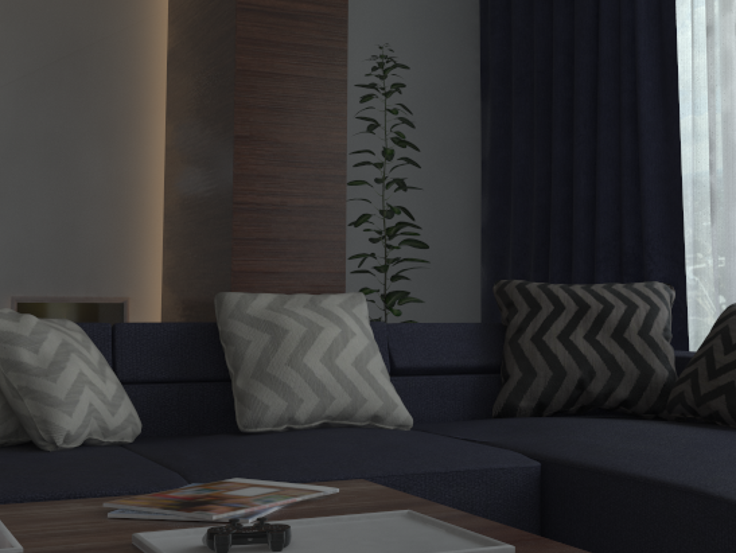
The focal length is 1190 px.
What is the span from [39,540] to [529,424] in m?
1.88

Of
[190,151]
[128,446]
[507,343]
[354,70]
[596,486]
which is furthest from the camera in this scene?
[354,70]

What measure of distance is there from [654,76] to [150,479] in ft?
9.97

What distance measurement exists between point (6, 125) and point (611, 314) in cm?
293

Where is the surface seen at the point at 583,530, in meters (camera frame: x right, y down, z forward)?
(0.48, 0.57, 2.67)

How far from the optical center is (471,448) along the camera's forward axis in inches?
115

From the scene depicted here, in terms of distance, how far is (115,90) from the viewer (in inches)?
215

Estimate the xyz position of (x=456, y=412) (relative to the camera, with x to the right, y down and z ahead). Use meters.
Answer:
(0.27, 0.42, 3.67)

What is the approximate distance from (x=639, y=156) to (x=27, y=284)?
2684 mm

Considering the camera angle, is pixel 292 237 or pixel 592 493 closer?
pixel 592 493

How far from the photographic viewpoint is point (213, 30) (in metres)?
4.75

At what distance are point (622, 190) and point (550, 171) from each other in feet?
2.07

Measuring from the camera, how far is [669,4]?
15.3 ft

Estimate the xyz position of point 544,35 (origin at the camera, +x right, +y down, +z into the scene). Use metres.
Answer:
(0.83, -1.13, 5.50)

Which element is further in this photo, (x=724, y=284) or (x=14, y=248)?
(x=14, y=248)

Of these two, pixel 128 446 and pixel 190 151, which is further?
pixel 190 151

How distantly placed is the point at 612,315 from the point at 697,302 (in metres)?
1.07

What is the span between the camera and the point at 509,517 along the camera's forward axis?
2.73m

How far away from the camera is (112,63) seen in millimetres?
5455

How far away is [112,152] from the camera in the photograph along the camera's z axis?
17.9 feet

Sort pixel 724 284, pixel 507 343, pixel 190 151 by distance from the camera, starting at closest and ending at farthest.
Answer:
pixel 507 343, pixel 724 284, pixel 190 151

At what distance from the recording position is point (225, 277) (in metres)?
4.51

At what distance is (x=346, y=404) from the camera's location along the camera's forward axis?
3240 mm
